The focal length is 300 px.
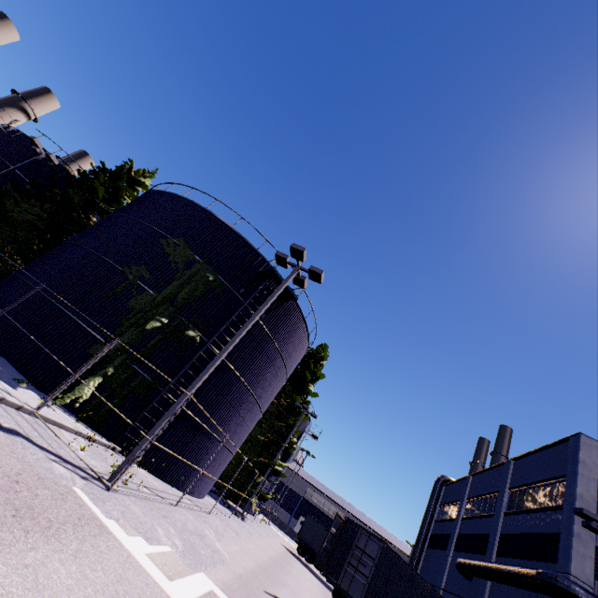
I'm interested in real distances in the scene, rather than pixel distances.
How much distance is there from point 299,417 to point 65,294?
23.2 m

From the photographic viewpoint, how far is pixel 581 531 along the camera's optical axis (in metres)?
15.2

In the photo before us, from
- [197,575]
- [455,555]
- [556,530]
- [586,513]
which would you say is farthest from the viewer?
[455,555]

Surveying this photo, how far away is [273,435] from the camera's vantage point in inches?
1101

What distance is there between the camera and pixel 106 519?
6.86m

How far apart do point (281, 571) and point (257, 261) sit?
17.8 meters

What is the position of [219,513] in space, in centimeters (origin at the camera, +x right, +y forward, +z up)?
(-460, 1722, -1235)

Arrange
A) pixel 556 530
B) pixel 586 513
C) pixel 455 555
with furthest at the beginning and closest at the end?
pixel 455 555, pixel 556 530, pixel 586 513

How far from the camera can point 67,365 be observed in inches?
511

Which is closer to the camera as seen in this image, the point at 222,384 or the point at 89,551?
the point at 89,551

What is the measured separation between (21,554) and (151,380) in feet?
34.9

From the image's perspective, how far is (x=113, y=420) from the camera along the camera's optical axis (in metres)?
13.1

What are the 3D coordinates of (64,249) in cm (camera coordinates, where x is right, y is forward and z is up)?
(-1343, 1709, 286)

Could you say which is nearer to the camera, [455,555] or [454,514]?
[455,555]

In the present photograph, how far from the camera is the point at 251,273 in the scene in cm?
1809

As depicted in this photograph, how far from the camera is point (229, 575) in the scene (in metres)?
9.61

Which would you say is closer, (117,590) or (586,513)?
(117,590)

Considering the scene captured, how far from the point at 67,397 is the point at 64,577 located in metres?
8.65

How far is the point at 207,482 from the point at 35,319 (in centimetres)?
1260

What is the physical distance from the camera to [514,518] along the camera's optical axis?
67.9 feet

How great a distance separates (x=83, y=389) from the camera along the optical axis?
38.1 feet

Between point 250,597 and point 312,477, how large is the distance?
64273mm

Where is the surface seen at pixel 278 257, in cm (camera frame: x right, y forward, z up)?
(-91, 1359, 189)
